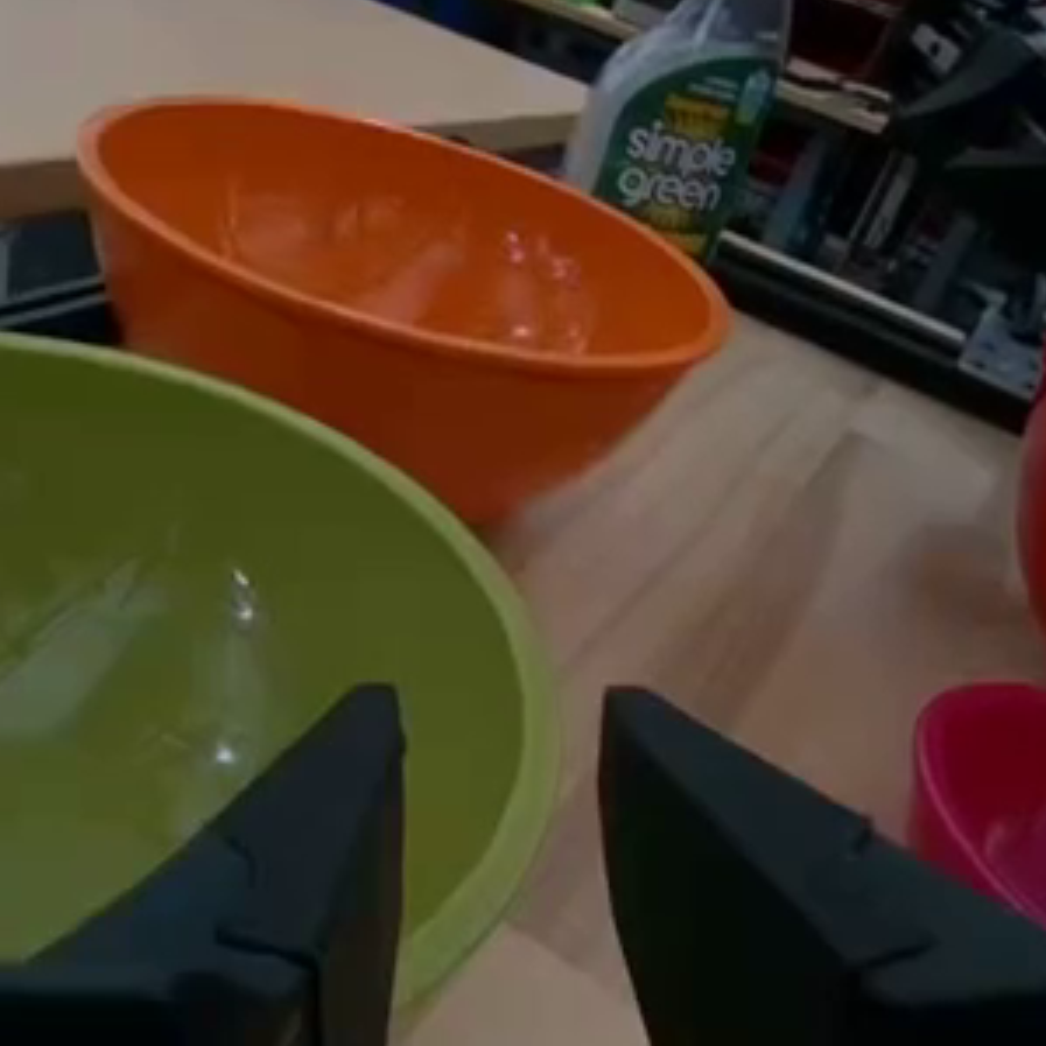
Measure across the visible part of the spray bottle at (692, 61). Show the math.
True size ~ 8.2 cm
Opposite edges: (636, 38), (772, 95)
Apparent size = sqrt((772 - 636)**2 + (95 - 38)**2) = 147 px
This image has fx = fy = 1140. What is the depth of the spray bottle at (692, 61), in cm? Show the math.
Depth = focal length * true size / apparent size = 1140 * 8.2 / 147 = 63.6 cm
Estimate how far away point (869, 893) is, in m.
0.067
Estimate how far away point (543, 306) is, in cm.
45.8
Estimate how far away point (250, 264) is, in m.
0.438
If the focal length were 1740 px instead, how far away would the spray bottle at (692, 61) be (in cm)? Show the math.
Depth = focal length * true size / apparent size = 1740 * 8.2 / 147 = 97.1 cm
